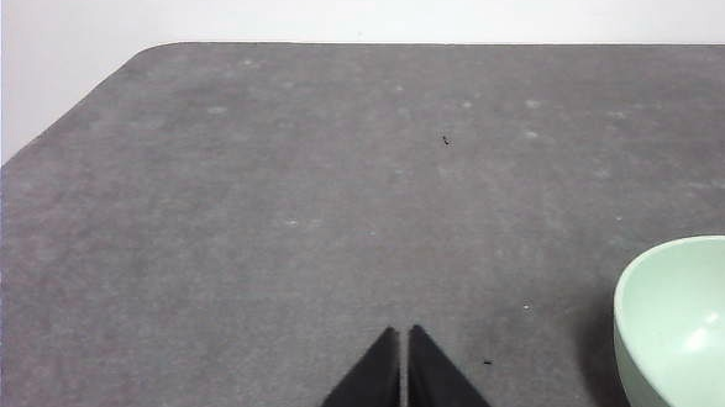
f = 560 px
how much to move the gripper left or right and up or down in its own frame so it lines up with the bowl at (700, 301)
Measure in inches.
right 5.6; down 2.6
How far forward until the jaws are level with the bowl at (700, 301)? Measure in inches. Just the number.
5.3
